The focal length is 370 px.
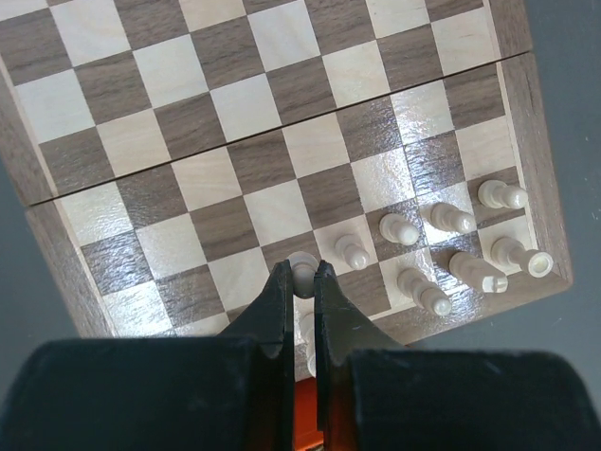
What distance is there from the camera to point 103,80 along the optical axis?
18.8cm

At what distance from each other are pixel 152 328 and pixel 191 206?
0.074 m

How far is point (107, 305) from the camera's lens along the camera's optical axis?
0.205m

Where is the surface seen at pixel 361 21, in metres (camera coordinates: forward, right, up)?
(0.192, 0.032, 0.107)

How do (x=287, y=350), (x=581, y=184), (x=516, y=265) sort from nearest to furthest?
(x=287, y=350) < (x=516, y=265) < (x=581, y=184)

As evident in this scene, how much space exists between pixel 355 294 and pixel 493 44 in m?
0.157

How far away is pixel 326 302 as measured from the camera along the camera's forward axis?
0.328ft

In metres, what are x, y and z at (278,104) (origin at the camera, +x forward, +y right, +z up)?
(0.195, -0.012, 0.064)

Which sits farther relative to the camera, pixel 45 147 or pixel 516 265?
pixel 516 265

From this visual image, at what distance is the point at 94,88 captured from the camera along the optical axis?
188 millimetres

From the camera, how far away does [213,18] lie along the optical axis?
0.614 feet

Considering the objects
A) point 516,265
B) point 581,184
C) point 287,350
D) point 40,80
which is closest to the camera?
point 287,350

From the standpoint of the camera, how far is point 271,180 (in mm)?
201

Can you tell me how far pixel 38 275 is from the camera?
22.5 centimetres

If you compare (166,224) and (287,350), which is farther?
(166,224)

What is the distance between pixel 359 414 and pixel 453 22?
219mm

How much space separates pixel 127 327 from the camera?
8.17 inches

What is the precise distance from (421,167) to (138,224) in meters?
0.157

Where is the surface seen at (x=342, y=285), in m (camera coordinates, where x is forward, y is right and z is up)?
(0.213, 0.024, -0.035)

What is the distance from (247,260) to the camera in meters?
0.207

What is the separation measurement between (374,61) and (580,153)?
0.508ft

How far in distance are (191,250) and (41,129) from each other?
0.097 meters
